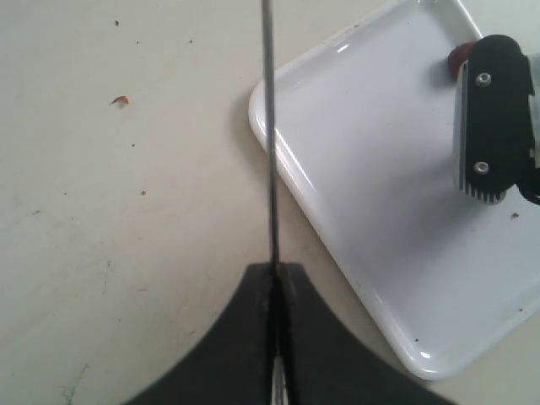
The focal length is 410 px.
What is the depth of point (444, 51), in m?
0.33
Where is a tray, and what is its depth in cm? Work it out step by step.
Pixel: (440, 265)
Edge pixels: (338, 33), (514, 326)
Span in pixels = √((514 − 338)² + (326 − 33)²) = 342 px
Actual span ≈ 26.0 cm
Distance = focal length × actual span ÷ span in pixels = 410 × 26.0 ÷ 342 = 31.2 cm
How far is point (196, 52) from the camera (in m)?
0.30
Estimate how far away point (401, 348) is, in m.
0.30
